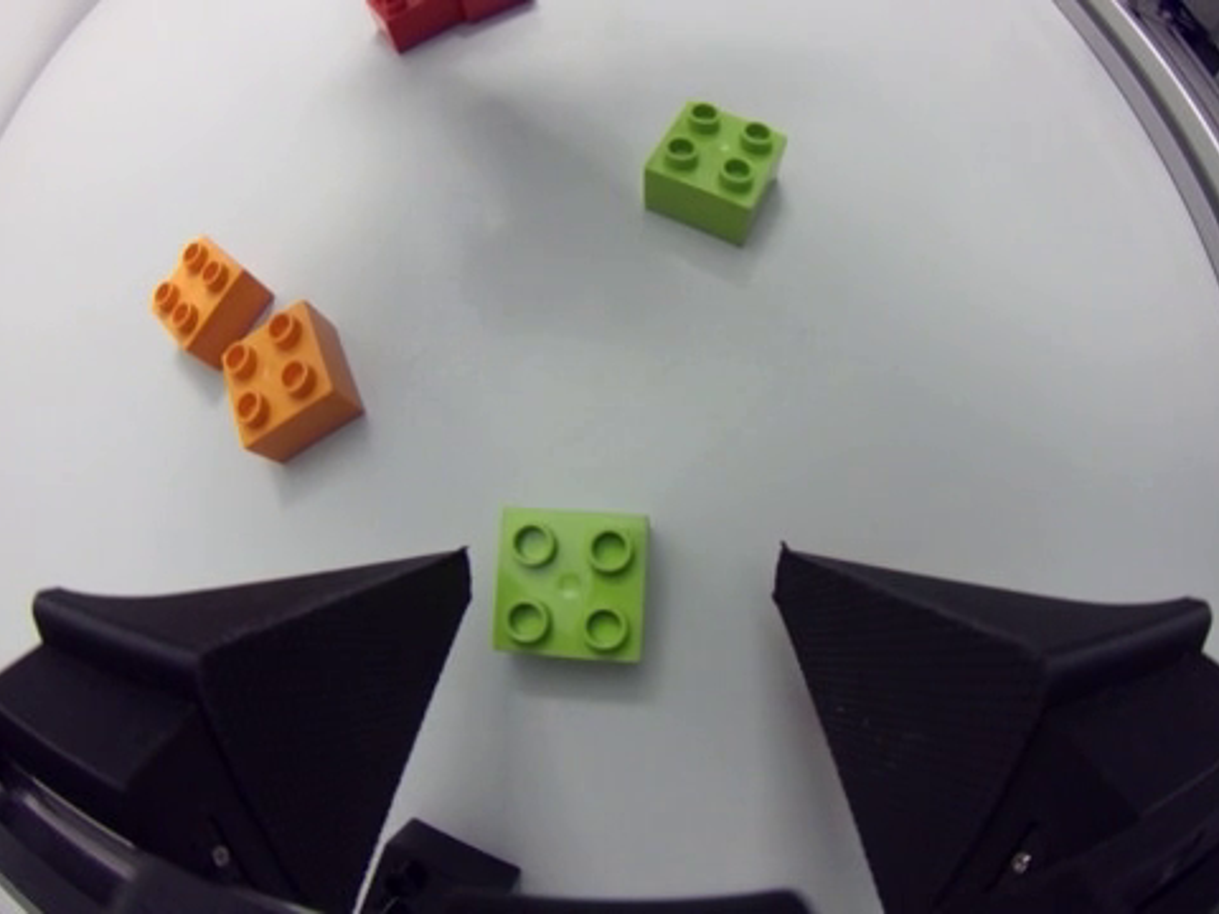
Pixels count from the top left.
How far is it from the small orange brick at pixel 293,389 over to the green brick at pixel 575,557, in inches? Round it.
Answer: Somewhere around 3 in.
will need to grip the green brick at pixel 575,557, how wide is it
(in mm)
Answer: 30 mm wide.
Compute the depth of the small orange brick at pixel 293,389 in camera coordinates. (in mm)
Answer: The camera is 127 mm from the small orange brick at pixel 293,389.
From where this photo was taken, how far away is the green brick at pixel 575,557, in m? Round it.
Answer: Looks like 0.12 m.
